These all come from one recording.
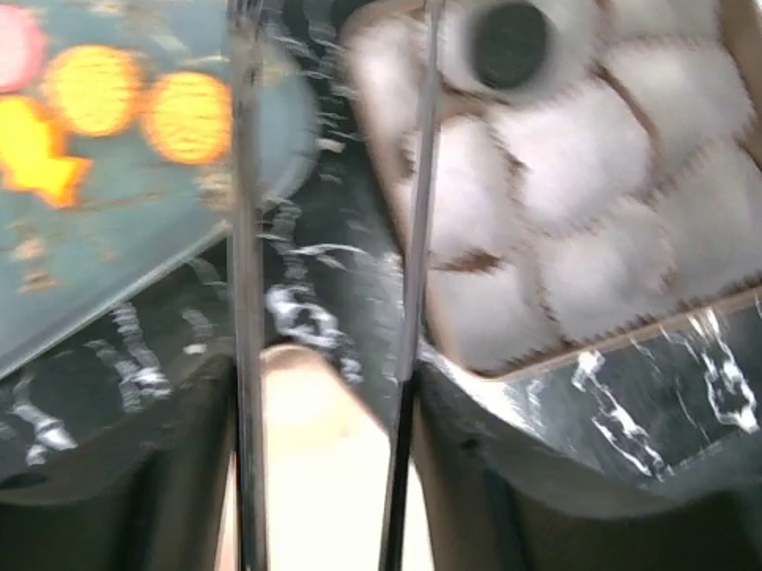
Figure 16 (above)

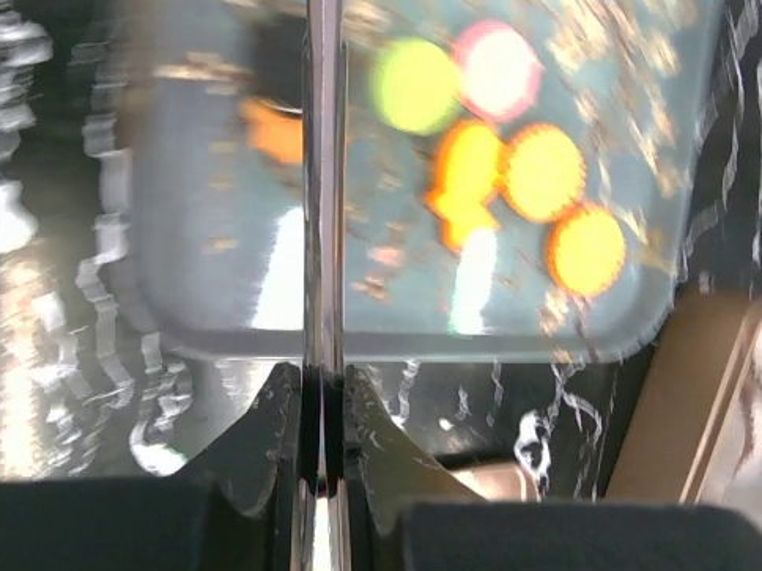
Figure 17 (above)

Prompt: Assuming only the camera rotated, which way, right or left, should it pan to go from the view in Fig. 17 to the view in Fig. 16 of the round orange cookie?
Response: Right

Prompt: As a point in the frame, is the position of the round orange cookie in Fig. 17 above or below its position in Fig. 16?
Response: Below

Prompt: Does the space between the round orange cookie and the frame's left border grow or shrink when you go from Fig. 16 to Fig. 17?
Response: Grow

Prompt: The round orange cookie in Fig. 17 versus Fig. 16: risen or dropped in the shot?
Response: Dropped

